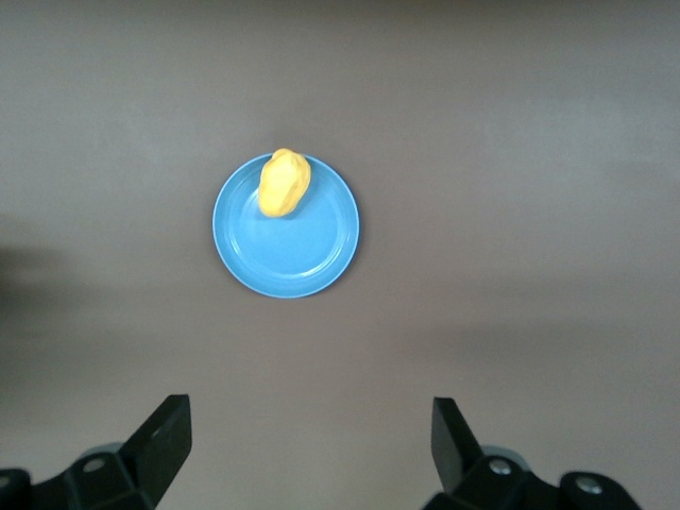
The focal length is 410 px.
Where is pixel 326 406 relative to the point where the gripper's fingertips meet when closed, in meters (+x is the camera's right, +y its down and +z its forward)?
(-0.013, 0.167, 0.456)

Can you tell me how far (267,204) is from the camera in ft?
1.73

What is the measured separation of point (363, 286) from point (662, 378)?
469mm

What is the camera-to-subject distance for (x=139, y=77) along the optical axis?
560mm

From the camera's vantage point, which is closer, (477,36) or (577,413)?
(477,36)

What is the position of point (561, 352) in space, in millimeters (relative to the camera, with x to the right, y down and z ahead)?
(324, 142, 605)

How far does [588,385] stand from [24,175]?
0.88 meters

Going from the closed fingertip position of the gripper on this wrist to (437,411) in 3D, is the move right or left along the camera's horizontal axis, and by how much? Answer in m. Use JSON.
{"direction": "right", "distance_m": 0.043}

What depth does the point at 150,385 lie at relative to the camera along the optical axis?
2.030ft

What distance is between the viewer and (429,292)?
1.955 ft

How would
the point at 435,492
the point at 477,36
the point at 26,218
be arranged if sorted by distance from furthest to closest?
the point at 435,492 > the point at 26,218 > the point at 477,36

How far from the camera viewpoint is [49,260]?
1.949 feet

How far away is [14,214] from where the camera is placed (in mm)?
585

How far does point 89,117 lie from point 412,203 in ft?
1.53

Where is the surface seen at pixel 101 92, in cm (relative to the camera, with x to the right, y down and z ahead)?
(-33.3, -22.6, 56.3)

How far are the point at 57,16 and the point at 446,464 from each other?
70.9 centimetres

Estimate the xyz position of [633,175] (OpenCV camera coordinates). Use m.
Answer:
(0.410, -0.114, 0.573)

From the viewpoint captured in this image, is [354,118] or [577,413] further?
[577,413]

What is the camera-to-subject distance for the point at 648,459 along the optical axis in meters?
0.62

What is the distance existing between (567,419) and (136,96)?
78.3cm

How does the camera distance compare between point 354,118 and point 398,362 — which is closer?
point 354,118

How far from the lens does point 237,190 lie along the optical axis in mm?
566

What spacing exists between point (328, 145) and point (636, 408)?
60.4 cm

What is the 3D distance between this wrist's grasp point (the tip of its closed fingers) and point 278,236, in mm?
431

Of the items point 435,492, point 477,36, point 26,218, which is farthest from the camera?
point 435,492

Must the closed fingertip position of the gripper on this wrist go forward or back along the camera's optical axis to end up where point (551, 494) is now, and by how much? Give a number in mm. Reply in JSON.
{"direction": "back", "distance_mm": 63}

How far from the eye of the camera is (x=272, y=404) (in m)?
0.62
